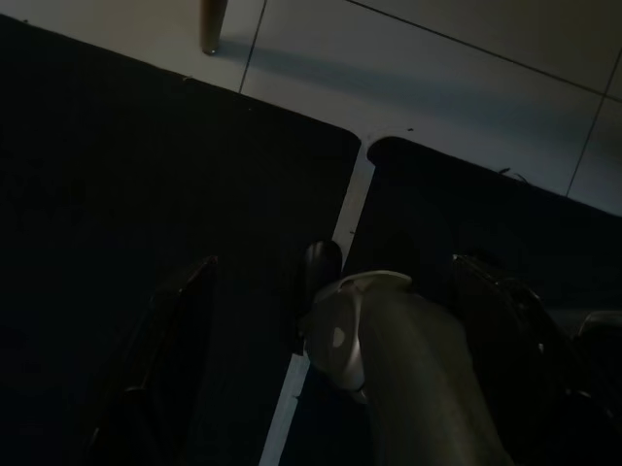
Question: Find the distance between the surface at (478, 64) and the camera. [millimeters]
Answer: about 627 mm

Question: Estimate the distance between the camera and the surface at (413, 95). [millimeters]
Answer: about 624 mm

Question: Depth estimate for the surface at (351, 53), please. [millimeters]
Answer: about 608 mm

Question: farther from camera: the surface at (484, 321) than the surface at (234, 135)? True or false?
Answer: false

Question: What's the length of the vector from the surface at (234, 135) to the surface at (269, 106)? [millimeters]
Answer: about 71 mm

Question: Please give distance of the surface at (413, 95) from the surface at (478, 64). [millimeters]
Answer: about 120 mm

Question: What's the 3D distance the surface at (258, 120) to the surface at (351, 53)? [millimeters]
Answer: about 181 mm

